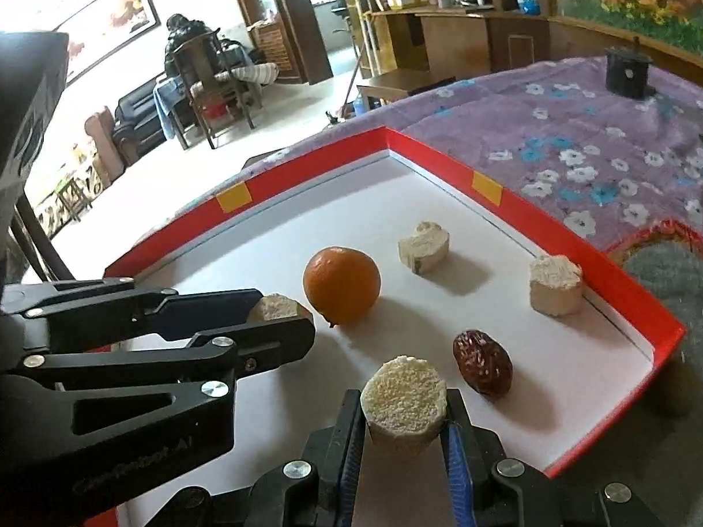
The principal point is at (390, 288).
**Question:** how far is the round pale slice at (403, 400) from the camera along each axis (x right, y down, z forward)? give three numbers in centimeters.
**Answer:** (0.2, 2.7, 10.5)

